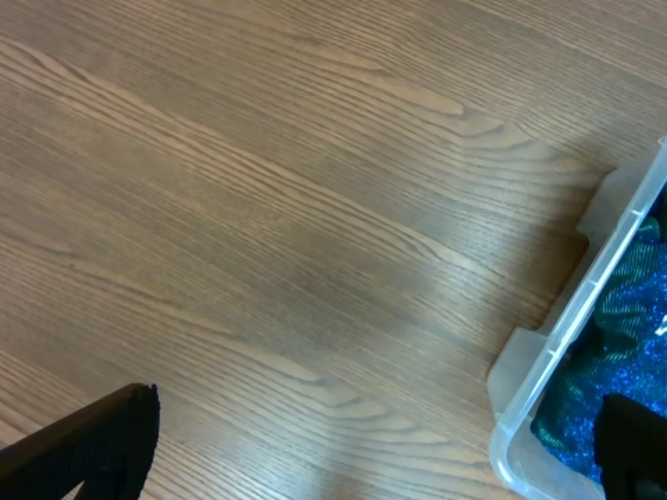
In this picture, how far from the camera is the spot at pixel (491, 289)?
about 40.3 centimetres
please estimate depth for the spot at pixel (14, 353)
about 47.6 centimetres
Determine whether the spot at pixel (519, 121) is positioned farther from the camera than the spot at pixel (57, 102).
no
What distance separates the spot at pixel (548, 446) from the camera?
about 30.9 centimetres
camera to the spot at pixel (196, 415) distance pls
about 44.8 centimetres
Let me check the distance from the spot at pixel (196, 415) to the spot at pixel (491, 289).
about 30.6 centimetres
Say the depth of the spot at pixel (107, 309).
about 46.0 centimetres
